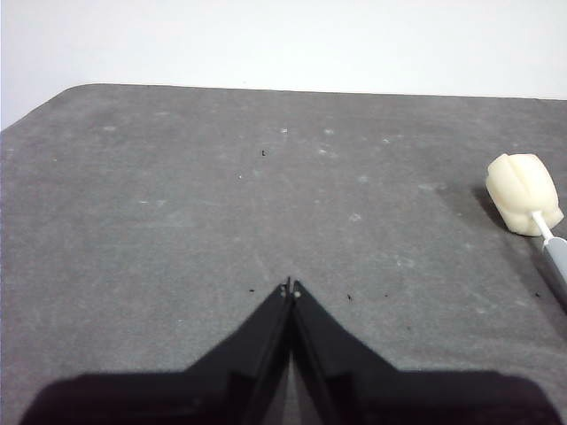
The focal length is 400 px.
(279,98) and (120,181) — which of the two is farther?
(279,98)

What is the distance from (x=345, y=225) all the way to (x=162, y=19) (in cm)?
51.4

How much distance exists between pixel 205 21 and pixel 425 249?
540 millimetres

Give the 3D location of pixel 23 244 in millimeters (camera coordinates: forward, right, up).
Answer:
(328, -216, -26)

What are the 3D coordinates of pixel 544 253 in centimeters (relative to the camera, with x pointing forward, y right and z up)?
(32.6, 20.5, -3.3)

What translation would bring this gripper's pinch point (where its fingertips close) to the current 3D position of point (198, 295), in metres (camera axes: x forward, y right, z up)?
(0.156, -0.066, -0.032)

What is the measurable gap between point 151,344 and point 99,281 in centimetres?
7.8

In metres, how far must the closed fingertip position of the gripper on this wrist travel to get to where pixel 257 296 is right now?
0.163

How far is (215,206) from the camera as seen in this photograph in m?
0.392

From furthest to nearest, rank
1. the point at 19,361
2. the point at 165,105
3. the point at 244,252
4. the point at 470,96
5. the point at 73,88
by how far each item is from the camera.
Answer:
the point at 470,96
the point at 73,88
the point at 165,105
the point at 244,252
the point at 19,361

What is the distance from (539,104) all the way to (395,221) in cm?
52.5

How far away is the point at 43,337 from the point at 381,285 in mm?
230

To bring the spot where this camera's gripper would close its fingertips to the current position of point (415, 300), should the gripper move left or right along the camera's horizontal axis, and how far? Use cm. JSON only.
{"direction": "right", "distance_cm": 9.1}

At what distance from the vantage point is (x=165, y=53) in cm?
69.6

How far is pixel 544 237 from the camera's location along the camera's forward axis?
0.336 m

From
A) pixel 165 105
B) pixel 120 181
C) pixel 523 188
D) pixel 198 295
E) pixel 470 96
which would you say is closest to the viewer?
pixel 198 295

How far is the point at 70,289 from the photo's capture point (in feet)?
0.945

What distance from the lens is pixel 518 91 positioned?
74.9 centimetres

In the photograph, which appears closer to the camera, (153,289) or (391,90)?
(153,289)

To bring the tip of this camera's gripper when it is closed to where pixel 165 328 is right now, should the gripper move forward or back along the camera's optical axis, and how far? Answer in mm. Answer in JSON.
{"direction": "forward", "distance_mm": 129}

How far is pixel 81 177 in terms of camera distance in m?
0.429

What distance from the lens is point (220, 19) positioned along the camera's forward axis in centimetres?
67.0

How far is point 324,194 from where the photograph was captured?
1.389 ft

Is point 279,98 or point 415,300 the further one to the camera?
point 279,98

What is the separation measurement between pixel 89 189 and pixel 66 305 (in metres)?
0.166

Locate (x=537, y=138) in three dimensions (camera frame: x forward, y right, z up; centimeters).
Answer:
(58.8, 35.9, 10.9)

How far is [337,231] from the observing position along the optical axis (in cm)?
36.6
